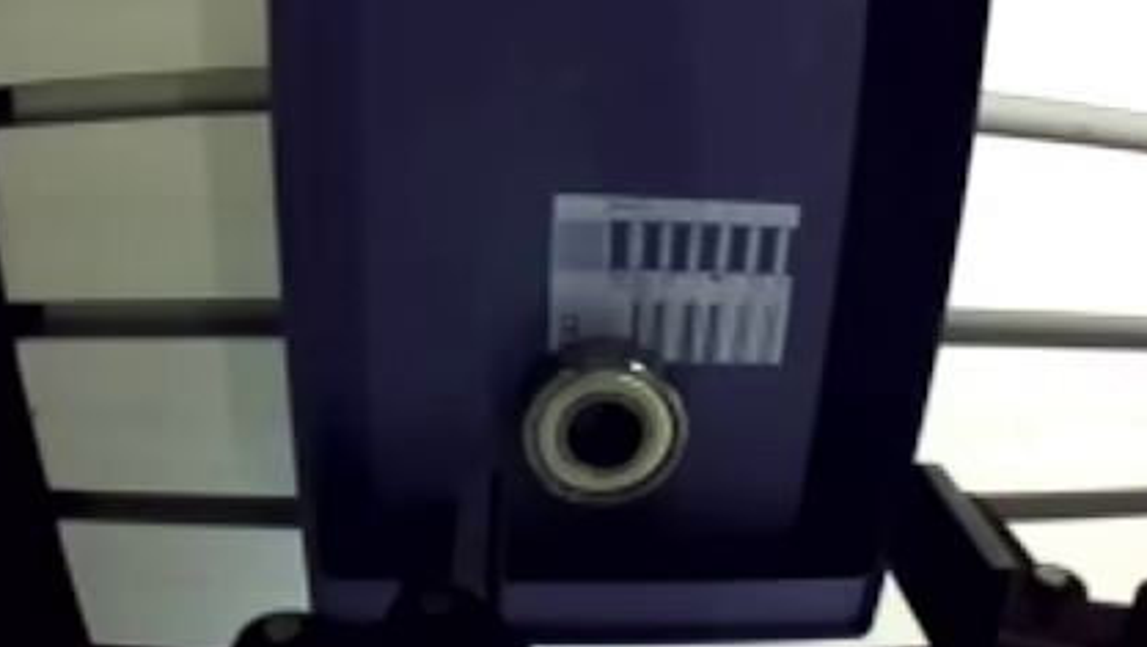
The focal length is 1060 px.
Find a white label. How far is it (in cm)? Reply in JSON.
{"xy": [672, 279], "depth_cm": 21.3}
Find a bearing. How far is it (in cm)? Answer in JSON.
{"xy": [603, 425], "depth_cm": 22.3}
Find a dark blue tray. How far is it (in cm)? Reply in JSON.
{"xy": [460, 139], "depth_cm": 20.0}
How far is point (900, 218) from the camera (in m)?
0.197
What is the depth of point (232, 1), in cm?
19.2
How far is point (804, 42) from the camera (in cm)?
19.1
